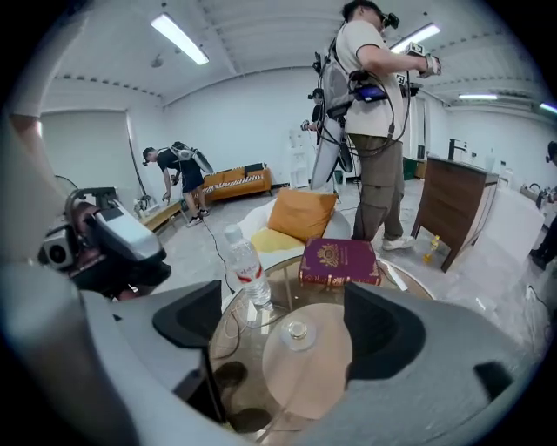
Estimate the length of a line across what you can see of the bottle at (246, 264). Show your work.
True span: about 5.7 cm
Endpoints: (233, 270), (259, 260)
Apparent span = sqrt((259 - 233)^2 + (270 - 260)^2) = 28 px
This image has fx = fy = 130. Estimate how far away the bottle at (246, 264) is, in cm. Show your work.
Depth = focal length * true span / apparent span = 130 * 5.7 / 28 = 26.5 cm
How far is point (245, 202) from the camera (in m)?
2.67
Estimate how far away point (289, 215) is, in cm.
102.8
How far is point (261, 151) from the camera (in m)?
2.89
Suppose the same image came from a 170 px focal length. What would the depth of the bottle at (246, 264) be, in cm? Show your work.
Depth = focal length * true span / apparent span = 170 * 5.7 / 28 = 34.6 cm
